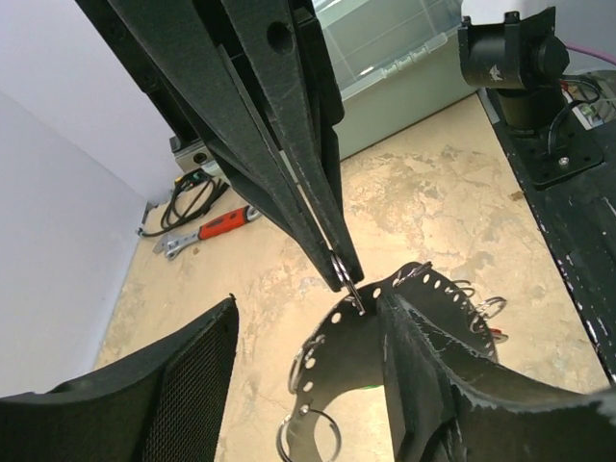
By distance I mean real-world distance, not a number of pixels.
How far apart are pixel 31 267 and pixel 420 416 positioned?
0.800 metres

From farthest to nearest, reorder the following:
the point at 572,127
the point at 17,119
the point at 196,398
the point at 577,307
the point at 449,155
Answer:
the point at 17,119 → the point at 449,155 → the point at 572,127 → the point at 577,307 → the point at 196,398

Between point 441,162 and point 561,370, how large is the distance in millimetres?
292

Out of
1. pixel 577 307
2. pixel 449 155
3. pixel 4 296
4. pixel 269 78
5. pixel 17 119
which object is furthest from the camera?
pixel 17 119

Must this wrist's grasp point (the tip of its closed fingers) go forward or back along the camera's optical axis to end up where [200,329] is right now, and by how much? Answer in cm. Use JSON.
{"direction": "back", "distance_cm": 4.1}

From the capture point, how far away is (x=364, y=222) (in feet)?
1.776

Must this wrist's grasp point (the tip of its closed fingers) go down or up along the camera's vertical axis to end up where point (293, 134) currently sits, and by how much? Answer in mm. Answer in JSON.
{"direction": "up", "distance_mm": 56}

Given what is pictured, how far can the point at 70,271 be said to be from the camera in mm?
774

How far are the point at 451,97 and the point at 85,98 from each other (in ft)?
2.188

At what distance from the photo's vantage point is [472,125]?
20.99 inches

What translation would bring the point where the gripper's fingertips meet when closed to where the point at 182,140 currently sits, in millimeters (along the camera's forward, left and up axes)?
(34, 56, 65)

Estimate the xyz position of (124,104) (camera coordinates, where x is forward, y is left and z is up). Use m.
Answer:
(0.811, 0.348, 0.241)

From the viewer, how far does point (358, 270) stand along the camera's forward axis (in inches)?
5.44

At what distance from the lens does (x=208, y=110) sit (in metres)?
0.127

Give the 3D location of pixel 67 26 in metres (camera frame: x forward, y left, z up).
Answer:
(0.703, 0.393, 0.336)

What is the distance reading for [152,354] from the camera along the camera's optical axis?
92 mm

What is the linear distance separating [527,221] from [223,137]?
377mm

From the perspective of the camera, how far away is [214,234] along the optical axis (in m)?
0.722

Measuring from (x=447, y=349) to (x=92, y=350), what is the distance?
0.800m

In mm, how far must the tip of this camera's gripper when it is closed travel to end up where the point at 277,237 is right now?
483

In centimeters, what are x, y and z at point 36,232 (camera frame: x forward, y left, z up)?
(74.6, 47.2, -0.3)

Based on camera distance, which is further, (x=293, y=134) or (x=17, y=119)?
(x=17, y=119)

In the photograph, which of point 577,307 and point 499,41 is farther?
point 499,41

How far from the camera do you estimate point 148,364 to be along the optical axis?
0.085 meters

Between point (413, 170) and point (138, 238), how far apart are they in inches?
25.60

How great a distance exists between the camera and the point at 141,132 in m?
0.859

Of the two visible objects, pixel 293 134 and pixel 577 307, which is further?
pixel 577 307
